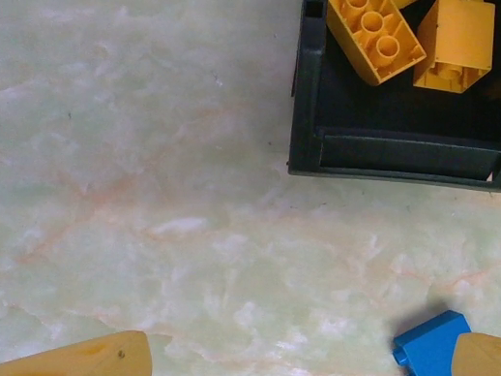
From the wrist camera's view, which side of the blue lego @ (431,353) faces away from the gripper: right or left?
right
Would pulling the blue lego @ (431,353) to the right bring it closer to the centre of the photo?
no
